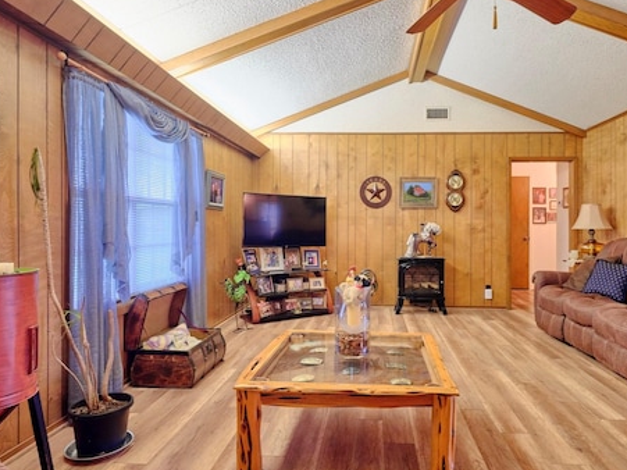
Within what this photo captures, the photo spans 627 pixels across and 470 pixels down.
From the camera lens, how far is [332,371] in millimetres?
1964

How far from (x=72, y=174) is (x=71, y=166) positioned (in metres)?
0.05

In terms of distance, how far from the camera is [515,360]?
3.04 meters

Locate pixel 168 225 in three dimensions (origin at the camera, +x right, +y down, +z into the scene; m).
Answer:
(-1.25, -0.09, 3.57)

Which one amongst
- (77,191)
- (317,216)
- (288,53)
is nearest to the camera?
(77,191)

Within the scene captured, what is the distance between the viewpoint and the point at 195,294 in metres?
3.65

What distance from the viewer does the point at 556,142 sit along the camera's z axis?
194 inches

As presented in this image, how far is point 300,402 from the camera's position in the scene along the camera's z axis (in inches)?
69.5

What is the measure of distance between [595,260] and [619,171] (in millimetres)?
1380

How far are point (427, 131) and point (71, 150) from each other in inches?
169

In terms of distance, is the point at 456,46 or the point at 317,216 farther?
the point at 317,216

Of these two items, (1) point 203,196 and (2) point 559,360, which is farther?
(1) point 203,196

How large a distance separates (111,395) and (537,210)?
6980mm

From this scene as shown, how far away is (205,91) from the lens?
386 cm

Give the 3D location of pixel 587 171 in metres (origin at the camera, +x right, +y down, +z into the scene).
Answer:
(3.81, -0.88, 4.81)

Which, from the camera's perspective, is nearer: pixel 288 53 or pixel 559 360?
pixel 559 360

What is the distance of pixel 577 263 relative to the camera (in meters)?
4.39

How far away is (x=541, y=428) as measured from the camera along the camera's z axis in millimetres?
2022

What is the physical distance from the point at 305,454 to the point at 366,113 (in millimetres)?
4440

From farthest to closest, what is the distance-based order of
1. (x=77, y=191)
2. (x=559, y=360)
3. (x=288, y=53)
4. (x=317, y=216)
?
1. (x=317, y=216)
2. (x=288, y=53)
3. (x=559, y=360)
4. (x=77, y=191)

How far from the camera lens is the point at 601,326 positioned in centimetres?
275

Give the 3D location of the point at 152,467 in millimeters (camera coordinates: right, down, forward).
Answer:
(-733, 1084, 1918)

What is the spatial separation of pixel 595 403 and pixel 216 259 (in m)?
3.69
